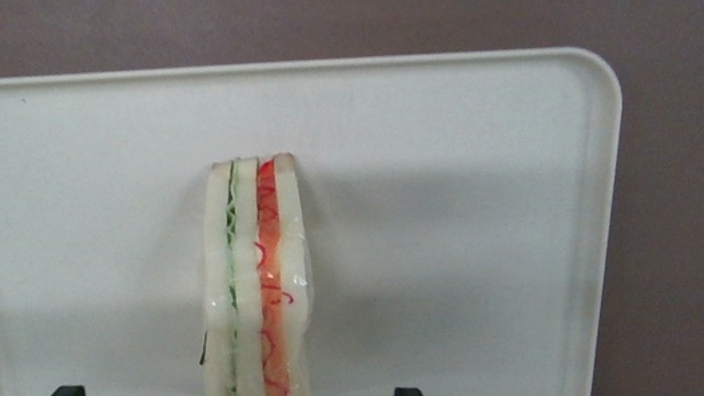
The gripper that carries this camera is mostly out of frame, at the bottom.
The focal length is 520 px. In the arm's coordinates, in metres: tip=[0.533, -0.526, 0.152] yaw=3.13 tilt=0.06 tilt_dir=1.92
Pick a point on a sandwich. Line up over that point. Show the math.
Sandwich: pixel (257, 308)
Spot straight below the gripper: (251, 306)
Offset right in the picture ≈ 0.002 m
Offset up in the picture ≈ -0.001 m
Picture right, in the arm's axes = (cos(yaw), sin(yaw)) = (cos(3.13), sin(3.13)) = (-1.000, 0.012)
Picture up, in the arm's axes = (-sin(yaw), cos(yaw)) = (-0.012, -1.000)
Move = offset right × picture right + offset up × picture up = 0.002 × (-1.000, 0.012) + (-0.001) × (-0.012, -1.000) = (-0.002, 0.001) m
Target = tip + move = (0.533, -0.526) + (-0.002, 0.001) = (0.531, -0.525) m
Distance to move = √((-0.002)² + 0.001²) = 0.002 m
Lined up before moving (within 0.02 m)? 0.002 < 0.02, so yes
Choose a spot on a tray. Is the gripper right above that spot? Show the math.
Tray: pixel (453, 248)
Spot straight below the gripper: (251, 306)
Offset right in the picture ≈ 0.118 m
Offset up in the picture ≈ 0.005 m
Picture right, in the arm's axes = (cos(yaw), sin(yaw)) = (cos(3.13), sin(3.13)) = (-1.000, 0.012)
Picture up, in the arm's axes = (-sin(yaw), cos(yaw)) = (-0.012, -1.000)
Move = offset right × picture right + offset up × picture up = 0.118 × (-1.000, 0.012) + 0.005 × (-0.012, -1.000) = (-0.118, -0.004) m
Target = tip + move = (0.533, -0.526) + (-0.118, -0.004) = (0.415, -0.530) m
Distance to move = √((-0.118)² + (-0.004)²) = 0.118 m
Lined up (within 0.02 m)? 0.118 ≥ 0.02, so no
